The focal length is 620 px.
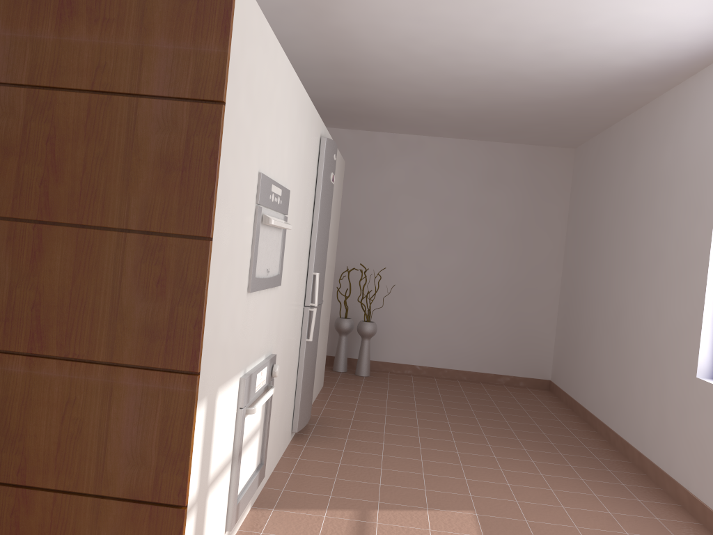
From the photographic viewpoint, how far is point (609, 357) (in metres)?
4.76

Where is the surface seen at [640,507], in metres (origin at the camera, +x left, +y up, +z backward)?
(-1.52, -1.28, -3.30)

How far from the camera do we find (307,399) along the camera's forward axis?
3988 millimetres

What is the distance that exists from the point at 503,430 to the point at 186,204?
137 inches

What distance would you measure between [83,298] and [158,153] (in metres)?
0.49

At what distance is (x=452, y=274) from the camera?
21.2ft

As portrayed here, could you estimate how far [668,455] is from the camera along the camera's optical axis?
11.9 feet

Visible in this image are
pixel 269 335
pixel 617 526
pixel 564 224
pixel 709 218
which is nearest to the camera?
pixel 269 335

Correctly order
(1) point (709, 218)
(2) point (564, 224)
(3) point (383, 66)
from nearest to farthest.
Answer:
(1) point (709, 218) < (3) point (383, 66) < (2) point (564, 224)

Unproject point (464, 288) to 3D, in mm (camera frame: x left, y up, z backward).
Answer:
(-1122, -214, -6442)

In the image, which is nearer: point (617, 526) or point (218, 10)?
point (218, 10)

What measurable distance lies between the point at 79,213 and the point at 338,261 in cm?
473

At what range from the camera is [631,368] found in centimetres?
430

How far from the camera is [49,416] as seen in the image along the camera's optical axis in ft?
6.09

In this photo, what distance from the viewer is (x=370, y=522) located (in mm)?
2783

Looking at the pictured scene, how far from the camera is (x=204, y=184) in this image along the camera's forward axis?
5.95 ft

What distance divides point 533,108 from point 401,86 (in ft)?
3.61

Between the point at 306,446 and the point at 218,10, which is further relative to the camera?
the point at 306,446

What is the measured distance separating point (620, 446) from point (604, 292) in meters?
1.28

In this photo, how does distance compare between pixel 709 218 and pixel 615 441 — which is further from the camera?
pixel 615 441

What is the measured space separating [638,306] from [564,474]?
1.34m

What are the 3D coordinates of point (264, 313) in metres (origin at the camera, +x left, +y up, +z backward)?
(0.40, -0.20, -2.67)

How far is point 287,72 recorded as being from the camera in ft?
8.73
